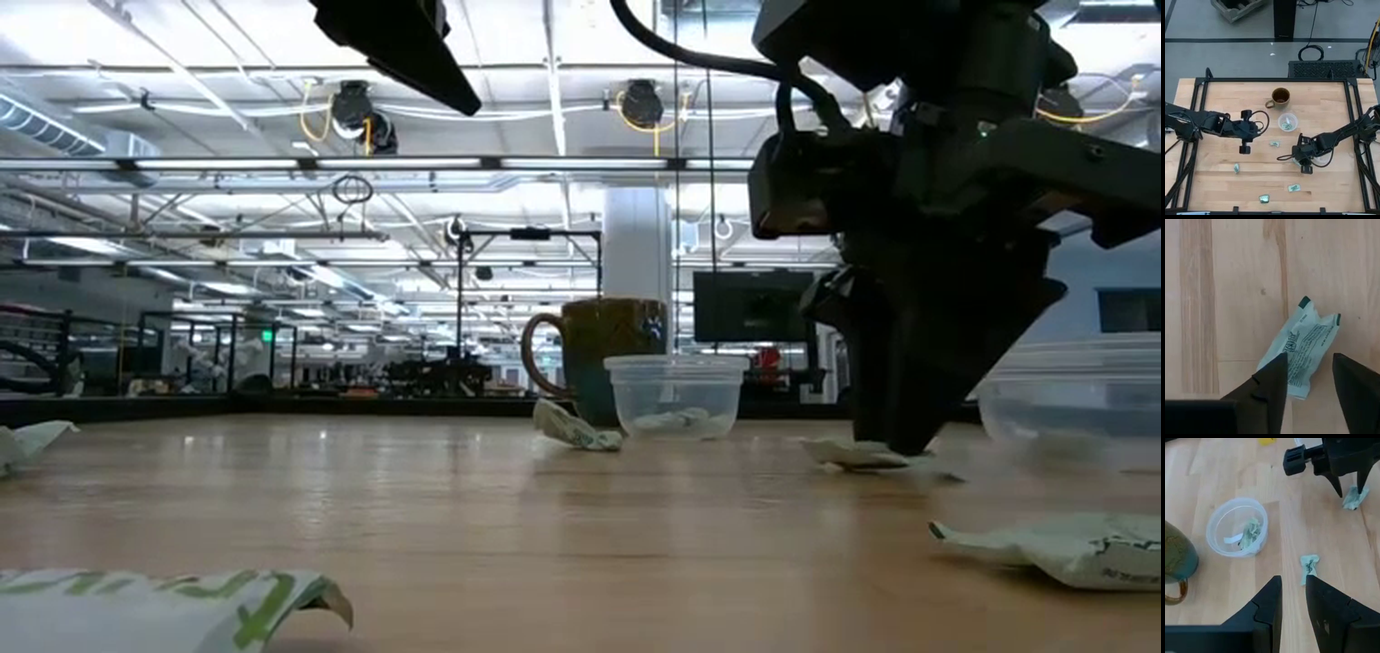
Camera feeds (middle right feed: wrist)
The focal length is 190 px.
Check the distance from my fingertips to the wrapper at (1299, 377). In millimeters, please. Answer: Distance is 12 mm.
